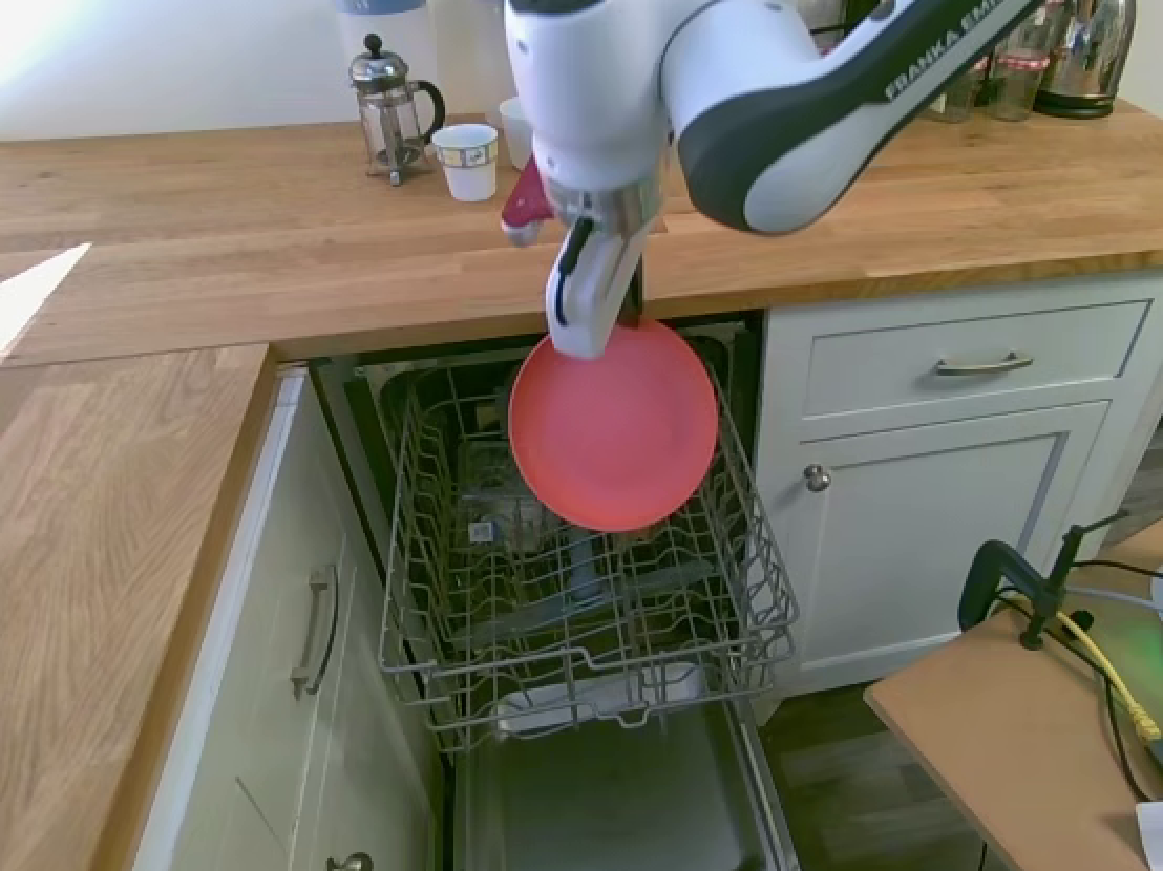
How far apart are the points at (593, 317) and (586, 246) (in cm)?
4.9
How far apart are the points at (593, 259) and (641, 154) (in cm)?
8.3
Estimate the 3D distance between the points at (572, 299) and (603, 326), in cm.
5.3
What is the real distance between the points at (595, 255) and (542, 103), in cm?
12.5
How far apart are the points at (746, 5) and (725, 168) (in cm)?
10.1
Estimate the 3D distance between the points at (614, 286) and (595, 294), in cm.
4.5
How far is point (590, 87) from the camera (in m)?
0.449
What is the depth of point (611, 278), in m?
0.599
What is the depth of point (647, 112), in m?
0.489
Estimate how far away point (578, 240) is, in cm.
55.2
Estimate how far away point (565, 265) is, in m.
0.543
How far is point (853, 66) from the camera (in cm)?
41.5
